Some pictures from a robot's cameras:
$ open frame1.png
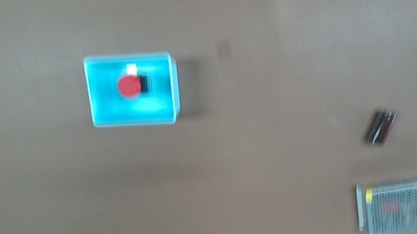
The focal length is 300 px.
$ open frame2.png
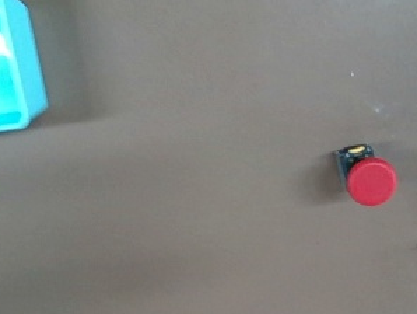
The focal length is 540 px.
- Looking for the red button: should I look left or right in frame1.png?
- Left.
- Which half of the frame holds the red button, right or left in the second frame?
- Right.
